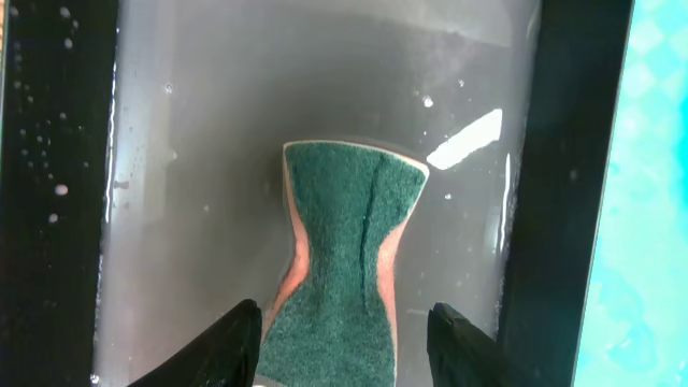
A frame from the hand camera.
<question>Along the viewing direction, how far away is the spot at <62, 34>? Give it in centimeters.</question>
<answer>12.1 cm</answer>
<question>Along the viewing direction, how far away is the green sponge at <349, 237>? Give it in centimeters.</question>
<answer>10.4 cm</answer>
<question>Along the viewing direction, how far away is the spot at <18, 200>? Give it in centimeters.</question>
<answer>11.3 cm</answer>
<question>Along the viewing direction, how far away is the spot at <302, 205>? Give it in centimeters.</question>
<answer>10.6 cm</answer>
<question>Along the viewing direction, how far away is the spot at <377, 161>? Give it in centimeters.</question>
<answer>10.3 cm</answer>
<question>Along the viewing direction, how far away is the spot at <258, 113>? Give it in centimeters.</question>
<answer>14.6 cm</answer>
